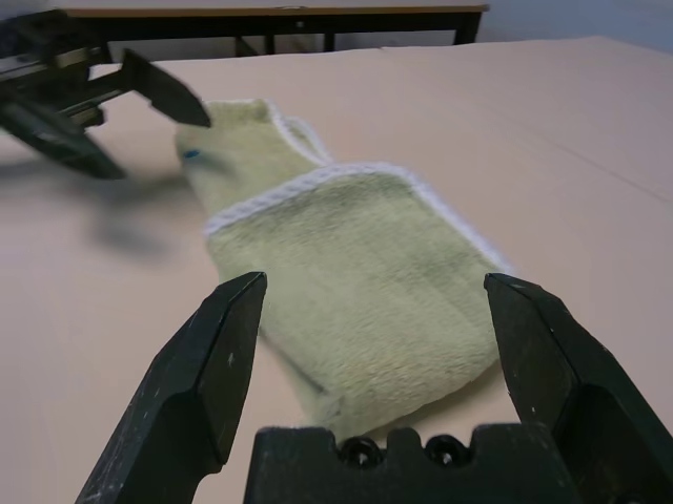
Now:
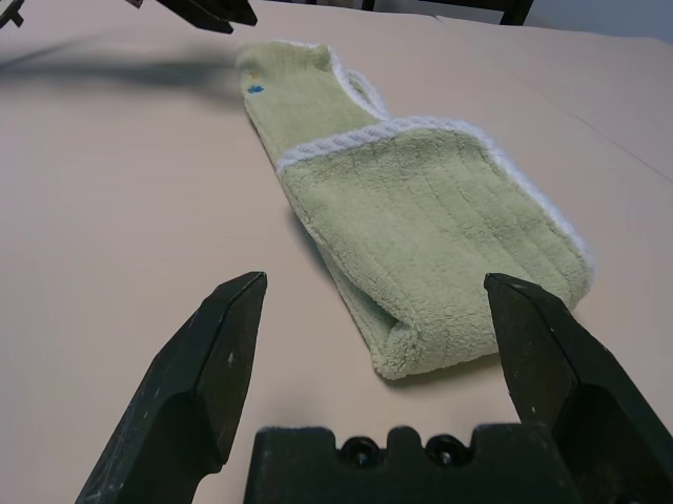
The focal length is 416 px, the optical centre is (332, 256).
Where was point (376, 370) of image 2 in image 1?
hidden
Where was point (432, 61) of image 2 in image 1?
[377, 94]
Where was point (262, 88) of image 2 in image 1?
[198, 152]
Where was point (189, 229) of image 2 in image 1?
[120, 312]
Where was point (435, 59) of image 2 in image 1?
[380, 91]
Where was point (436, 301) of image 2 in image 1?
[358, 361]
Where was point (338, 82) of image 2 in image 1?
[278, 131]
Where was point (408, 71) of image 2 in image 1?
[352, 109]
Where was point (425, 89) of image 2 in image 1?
[369, 124]
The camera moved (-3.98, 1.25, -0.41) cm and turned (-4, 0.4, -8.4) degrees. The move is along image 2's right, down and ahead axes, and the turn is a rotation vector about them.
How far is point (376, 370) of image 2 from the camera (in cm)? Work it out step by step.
Same point in image 1: hidden, so can't triangulate
Depth ≈ 18.4 cm
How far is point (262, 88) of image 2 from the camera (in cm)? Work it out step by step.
Same point in image 1: (198, 152)
Lens distortion: small
Without the rotation = (198, 152) rotated by (4, -0.4, 8.4) degrees = (211, 101)
Disparity in x = 211 - 262 = -51 px
Pixels from centre = 211 - 332 = -121 px
Depth = (focal length × move right - pixels from centre × move ahead) / disparity = (416 × (-3.98) - (-121) × (-0.41)) / (-51) = (-1655.68 - 49.61) / (-51) = -1705.29 / (-51) = 33.4 cm
